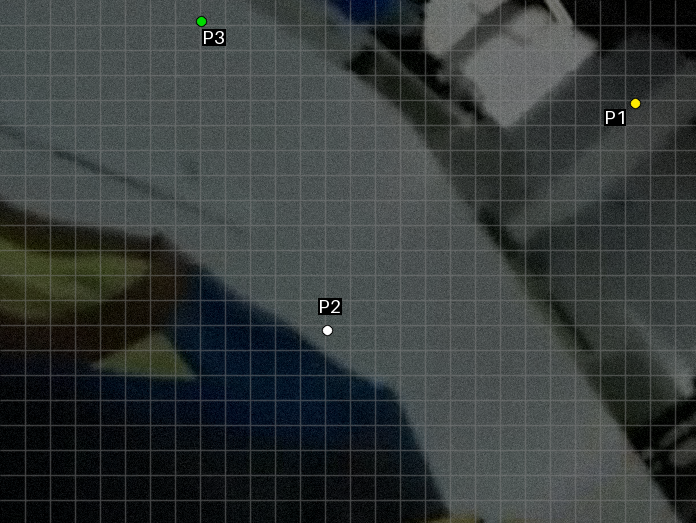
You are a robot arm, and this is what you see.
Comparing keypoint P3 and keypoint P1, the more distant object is keypoint P1.
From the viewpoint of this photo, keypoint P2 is twenty-four centimetres away.
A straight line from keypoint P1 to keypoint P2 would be four hundred fifteen centimetres long.
